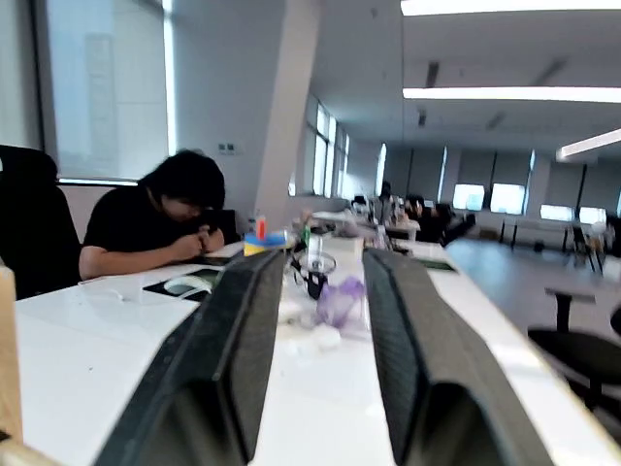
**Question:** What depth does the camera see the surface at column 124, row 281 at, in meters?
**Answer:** About 0.850 meters.

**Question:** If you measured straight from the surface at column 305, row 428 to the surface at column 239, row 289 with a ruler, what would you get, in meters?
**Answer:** Around 0.384 meters.

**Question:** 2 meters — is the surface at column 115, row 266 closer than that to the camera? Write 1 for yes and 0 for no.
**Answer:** 1

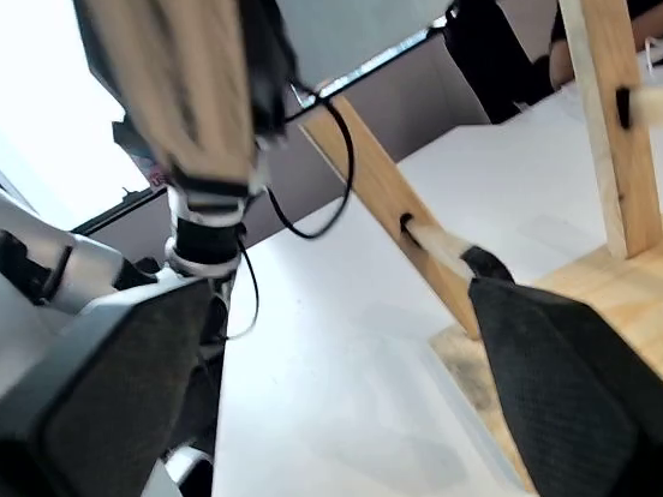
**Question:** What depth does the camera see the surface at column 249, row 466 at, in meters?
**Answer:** About 0.304 meters.

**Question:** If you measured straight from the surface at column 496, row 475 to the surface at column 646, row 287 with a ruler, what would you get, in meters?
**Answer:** Around 0.171 meters.

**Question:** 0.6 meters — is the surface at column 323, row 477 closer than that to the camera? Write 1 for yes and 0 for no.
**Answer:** 1

